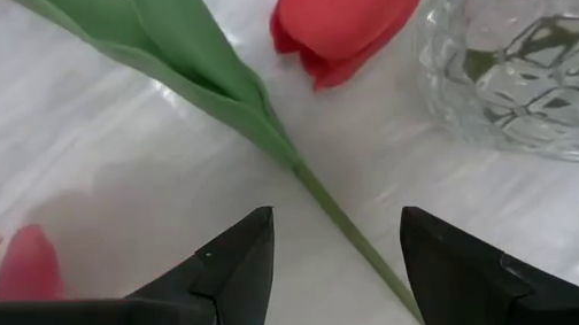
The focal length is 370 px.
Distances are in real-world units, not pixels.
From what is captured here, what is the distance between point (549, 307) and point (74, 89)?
0.118 meters

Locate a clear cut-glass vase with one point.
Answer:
[554, 54]

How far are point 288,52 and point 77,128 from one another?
6.3 centimetres

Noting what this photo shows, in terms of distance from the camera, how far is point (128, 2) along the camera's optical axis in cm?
9.9

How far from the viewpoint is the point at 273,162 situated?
11.5 centimetres

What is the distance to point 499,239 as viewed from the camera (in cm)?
12.7

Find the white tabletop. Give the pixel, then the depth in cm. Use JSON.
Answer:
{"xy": [71, 157], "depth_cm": 10.7}

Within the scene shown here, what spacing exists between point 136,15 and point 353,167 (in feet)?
0.246

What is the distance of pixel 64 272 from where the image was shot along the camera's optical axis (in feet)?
0.360

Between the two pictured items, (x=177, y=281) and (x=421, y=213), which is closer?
(x=177, y=281)

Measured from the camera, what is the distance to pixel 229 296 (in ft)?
0.211

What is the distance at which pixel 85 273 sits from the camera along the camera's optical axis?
11.0cm

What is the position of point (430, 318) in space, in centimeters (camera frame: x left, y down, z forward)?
(-3.3, 3.7, 8.6)

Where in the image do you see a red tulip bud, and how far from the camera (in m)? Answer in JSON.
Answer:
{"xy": [348, 2], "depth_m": 0.086}

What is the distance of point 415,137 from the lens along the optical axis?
0.120 meters

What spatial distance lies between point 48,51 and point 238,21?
0.052m

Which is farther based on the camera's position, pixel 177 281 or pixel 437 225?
pixel 437 225

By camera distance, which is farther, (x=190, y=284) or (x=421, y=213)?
(x=421, y=213)

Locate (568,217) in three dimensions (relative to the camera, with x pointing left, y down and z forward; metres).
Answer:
(-0.101, 0.020, 0.130)

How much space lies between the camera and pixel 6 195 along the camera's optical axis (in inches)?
4.15
